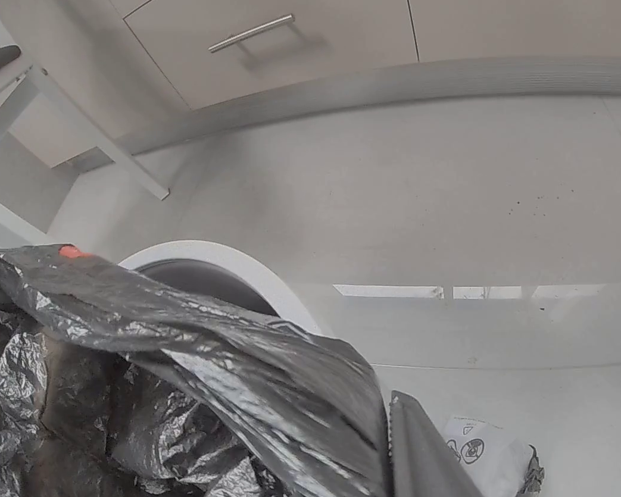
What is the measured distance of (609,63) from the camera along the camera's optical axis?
0.293 metres

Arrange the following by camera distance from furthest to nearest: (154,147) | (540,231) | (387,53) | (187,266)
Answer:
(154,147) > (387,53) > (540,231) > (187,266)

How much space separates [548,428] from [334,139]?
53.4cm

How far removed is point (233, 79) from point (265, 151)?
15.4 cm

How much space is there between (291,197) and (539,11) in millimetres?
460

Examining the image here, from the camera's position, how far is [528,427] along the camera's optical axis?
0.234 meters

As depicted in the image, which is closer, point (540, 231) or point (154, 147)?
point (540, 231)

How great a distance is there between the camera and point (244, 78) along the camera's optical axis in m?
0.500

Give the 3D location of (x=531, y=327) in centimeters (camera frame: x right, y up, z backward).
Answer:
(23.5, -9.1, -27.4)

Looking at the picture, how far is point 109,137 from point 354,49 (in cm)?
49.2

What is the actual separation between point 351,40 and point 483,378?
0.472 meters

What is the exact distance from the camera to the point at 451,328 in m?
0.315

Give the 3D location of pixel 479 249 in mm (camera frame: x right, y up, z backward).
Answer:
(206, -2, -340)

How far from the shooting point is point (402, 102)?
20.57 inches

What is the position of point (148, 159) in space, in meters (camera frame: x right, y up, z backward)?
(-0.467, 0.241, -0.833)

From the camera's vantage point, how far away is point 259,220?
0.521m

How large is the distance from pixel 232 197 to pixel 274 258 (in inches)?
7.14

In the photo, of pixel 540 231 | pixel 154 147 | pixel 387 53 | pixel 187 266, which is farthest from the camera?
pixel 154 147

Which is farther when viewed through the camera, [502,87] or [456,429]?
[502,87]

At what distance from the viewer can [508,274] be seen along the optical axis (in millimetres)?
311

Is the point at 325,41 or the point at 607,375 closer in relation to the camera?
the point at 607,375

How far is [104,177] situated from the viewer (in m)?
0.928

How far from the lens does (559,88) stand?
377 mm
